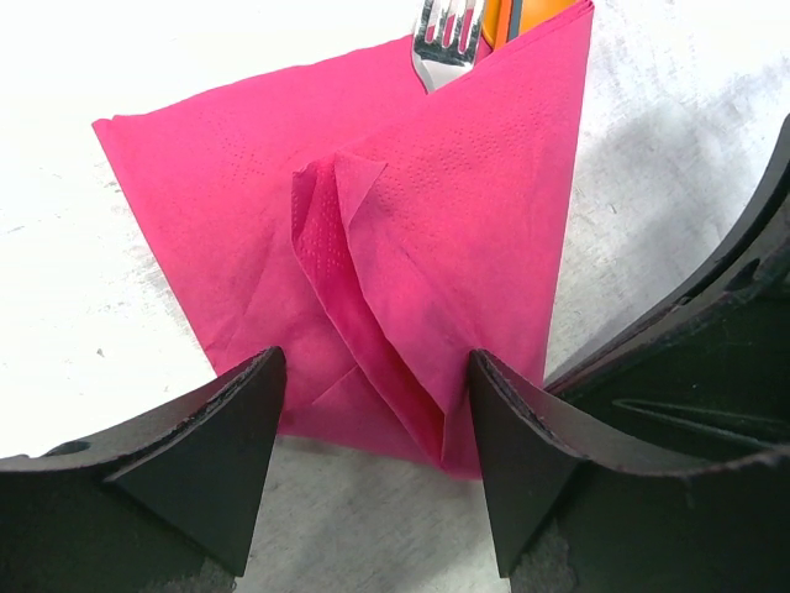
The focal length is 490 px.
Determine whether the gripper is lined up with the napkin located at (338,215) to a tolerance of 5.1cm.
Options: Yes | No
Yes
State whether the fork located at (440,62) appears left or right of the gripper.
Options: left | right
right
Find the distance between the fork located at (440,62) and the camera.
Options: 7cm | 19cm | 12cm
19cm
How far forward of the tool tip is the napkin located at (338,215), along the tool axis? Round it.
3cm
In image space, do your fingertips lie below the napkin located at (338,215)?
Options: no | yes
yes
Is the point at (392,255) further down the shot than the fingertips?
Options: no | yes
no
